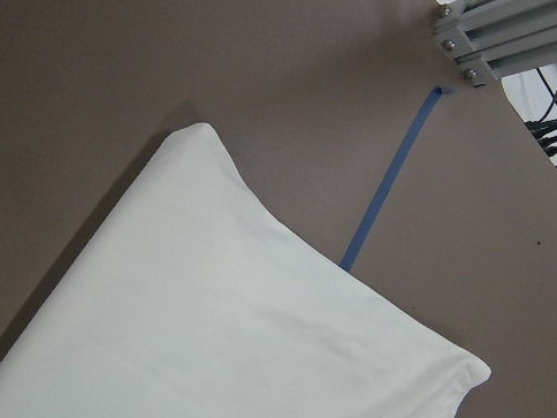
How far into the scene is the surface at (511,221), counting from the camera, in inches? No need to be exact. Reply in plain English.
The surface at (511,221) is at a depth of 19 inches.
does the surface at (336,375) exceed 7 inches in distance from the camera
yes
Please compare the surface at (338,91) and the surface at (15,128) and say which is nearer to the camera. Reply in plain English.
Weighing the surface at (338,91) against the surface at (15,128) for camera distance, the nearer is the surface at (15,128).
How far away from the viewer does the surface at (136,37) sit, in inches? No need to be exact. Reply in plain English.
From where the picture was taken, the surface at (136,37) is about 11 inches away.
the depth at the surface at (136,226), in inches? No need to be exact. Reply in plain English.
In camera coordinates, the surface at (136,226) has a depth of 11 inches.
